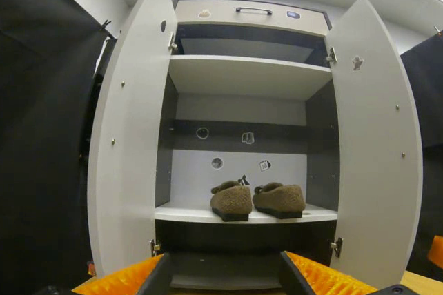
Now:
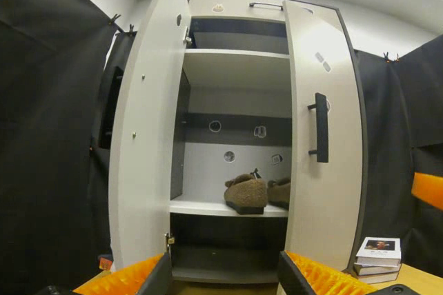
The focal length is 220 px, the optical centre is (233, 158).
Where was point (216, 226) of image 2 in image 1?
[202, 233]
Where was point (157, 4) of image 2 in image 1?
[139, 10]
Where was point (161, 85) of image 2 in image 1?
[143, 92]
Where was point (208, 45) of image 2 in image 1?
[194, 51]
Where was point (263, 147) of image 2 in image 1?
[252, 153]
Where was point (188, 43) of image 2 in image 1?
[173, 49]
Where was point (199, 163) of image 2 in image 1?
[186, 169]
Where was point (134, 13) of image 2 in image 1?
[125, 19]
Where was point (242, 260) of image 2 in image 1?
[229, 267]
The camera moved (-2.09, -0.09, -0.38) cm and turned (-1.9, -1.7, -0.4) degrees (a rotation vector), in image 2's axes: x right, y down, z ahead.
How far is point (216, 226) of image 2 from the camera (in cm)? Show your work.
Same point in image 1: (202, 233)
Lens distortion: too large to triangulate
Estimated depth ≈ 68.6 cm
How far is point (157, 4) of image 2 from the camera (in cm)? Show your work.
Same point in image 1: (139, 10)
Lens distortion: too large to triangulate
Estimated depth ≈ 25.9 cm
